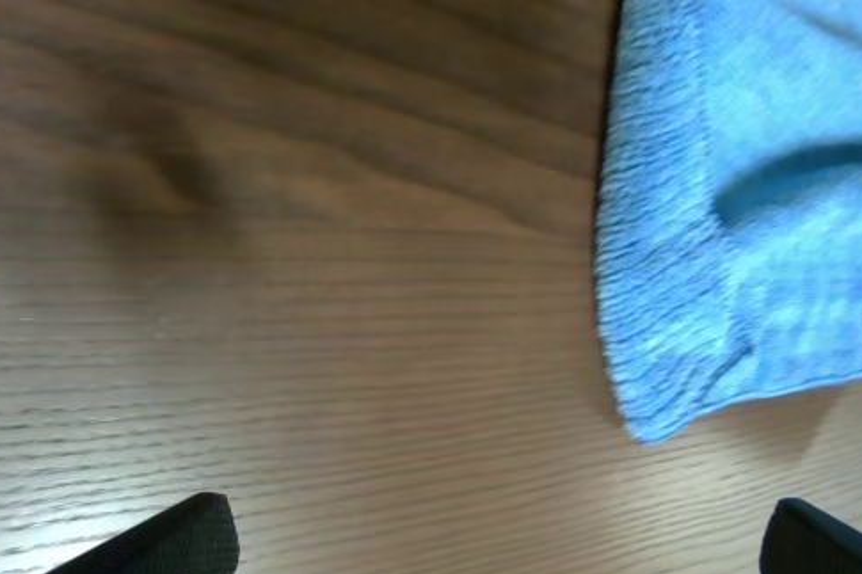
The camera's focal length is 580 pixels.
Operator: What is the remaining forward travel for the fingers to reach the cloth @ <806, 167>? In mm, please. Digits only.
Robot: 166
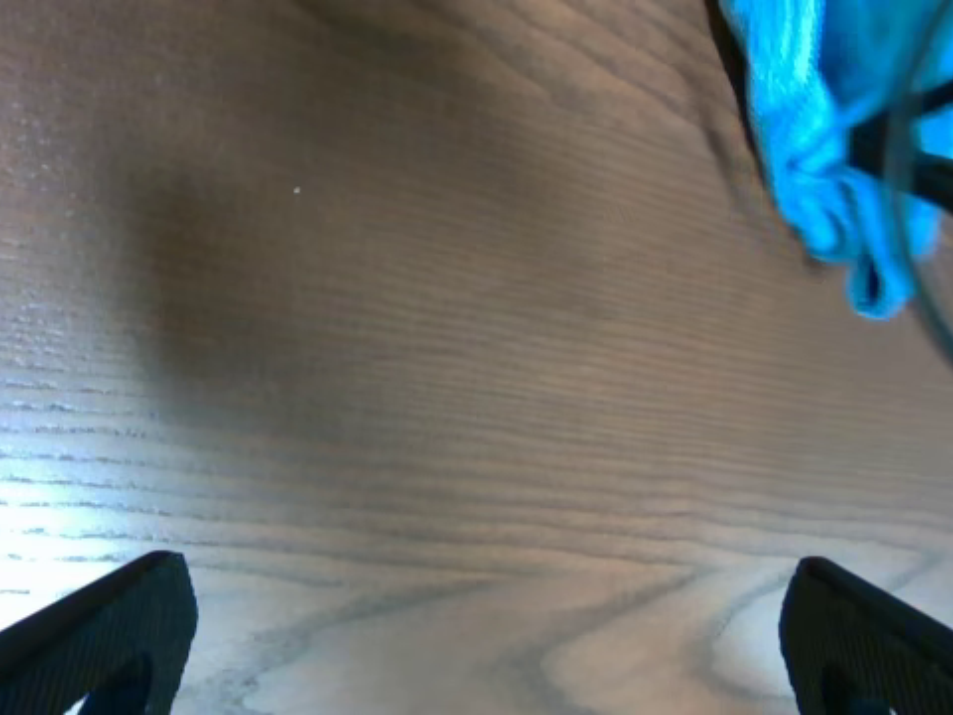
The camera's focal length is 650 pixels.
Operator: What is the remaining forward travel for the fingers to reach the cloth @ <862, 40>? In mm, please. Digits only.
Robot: 230
